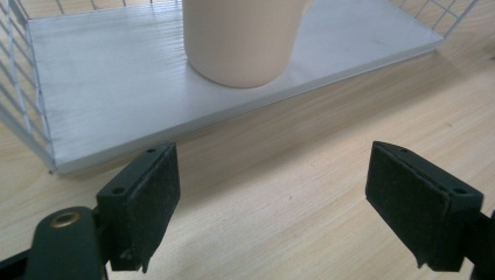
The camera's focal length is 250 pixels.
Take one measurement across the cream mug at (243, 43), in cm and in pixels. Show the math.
Physical size ≈ 7.8 cm
Edge pixels: (185, 43), (293, 43)
Size in pixels = 293 - 185 = 108 px
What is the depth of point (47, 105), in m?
0.160
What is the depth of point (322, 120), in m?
0.208
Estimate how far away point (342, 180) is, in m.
0.178
